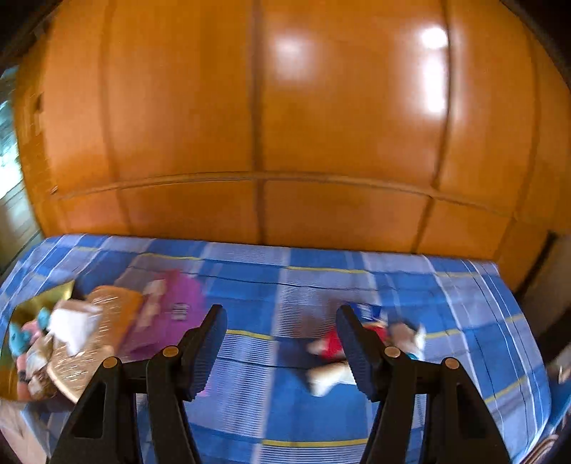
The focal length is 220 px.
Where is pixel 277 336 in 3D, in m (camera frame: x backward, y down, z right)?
(-0.311, 0.130, -0.005)

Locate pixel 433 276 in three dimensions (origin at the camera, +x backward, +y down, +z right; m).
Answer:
(-0.407, 0.062, 0.344)

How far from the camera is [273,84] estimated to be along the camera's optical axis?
30.7cm

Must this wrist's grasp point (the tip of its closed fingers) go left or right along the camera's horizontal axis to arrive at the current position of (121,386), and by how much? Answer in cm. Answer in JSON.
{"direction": "left", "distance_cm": 5.7}

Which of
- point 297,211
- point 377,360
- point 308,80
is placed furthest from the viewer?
point 297,211

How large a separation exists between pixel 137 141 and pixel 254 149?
0.278 metres

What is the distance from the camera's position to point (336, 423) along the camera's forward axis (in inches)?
7.89

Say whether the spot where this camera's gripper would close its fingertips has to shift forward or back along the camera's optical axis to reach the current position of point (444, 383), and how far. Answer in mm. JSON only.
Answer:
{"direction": "back", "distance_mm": 79}

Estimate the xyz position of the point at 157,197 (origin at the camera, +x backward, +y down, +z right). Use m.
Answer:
(-0.457, -0.124, -0.296)

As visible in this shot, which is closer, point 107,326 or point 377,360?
point 377,360

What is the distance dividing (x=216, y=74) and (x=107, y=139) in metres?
0.319

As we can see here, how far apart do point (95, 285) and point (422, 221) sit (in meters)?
0.774

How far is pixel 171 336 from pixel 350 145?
1.329 feet

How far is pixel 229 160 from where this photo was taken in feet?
1.314

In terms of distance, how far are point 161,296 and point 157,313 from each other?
2.1cm

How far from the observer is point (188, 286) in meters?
0.213

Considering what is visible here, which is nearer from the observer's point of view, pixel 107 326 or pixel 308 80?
pixel 107 326

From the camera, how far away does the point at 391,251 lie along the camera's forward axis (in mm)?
495

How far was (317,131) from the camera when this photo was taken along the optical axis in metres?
0.355

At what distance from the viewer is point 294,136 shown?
36.5cm

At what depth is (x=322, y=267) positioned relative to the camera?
0.432 meters

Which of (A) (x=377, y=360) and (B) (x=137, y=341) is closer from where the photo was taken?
(A) (x=377, y=360)

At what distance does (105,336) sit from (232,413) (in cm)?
17.6

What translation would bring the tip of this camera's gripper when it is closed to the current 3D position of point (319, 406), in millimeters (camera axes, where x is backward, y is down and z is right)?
(-94, 162, 48)

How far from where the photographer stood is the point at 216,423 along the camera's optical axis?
19.6 centimetres

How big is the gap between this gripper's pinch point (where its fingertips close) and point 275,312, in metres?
0.227

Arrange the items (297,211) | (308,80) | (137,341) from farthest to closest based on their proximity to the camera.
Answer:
(297,211), (308,80), (137,341)
